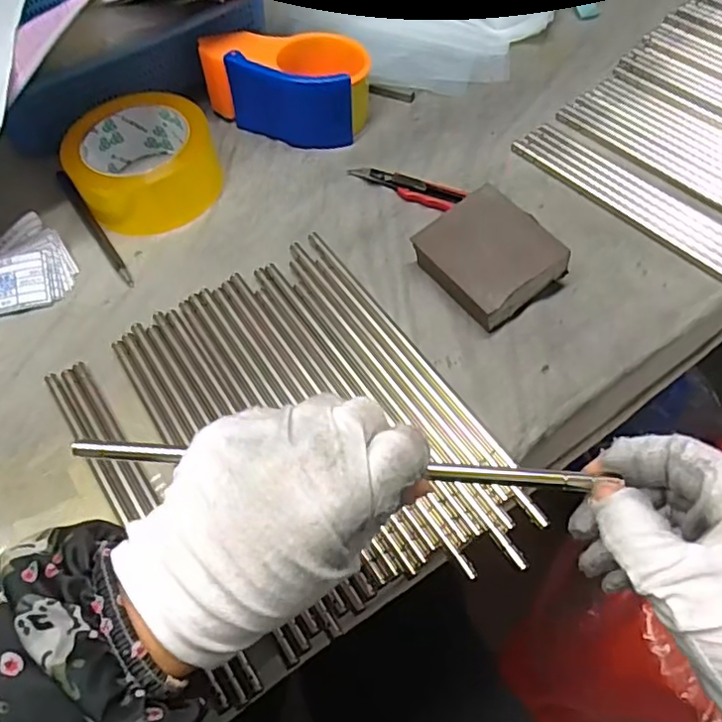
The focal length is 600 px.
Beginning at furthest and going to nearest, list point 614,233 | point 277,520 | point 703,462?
point 614,233
point 703,462
point 277,520

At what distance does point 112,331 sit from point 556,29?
1.556 feet

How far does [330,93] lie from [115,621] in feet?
1.282

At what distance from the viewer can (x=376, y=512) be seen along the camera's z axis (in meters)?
0.215

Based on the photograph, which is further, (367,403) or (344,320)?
(344,320)

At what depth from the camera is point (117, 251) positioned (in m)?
0.442

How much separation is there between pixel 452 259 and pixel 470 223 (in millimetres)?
30

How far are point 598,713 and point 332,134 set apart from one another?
2.291ft

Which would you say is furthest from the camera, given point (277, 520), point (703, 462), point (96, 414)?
point (96, 414)

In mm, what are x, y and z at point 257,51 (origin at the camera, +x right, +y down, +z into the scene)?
(-82, -244, 473)

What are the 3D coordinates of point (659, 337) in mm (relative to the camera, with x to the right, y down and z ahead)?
(190, -15, 382)

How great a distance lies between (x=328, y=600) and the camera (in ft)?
0.991

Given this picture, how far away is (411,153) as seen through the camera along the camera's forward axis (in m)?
0.484

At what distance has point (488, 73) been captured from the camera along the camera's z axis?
0.525 meters

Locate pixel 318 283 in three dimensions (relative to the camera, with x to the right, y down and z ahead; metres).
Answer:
(-0.029, -0.054, 0.416)

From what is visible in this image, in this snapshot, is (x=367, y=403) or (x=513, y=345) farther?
(x=513, y=345)

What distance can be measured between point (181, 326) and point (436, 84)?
310 millimetres

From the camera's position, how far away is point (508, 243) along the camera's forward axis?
1.267ft

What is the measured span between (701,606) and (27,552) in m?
0.250

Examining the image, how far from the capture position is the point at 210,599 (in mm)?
209

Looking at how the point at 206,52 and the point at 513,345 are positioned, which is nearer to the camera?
the point at 513,345

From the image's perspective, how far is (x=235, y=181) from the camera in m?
0.475

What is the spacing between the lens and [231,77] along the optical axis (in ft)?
1.556
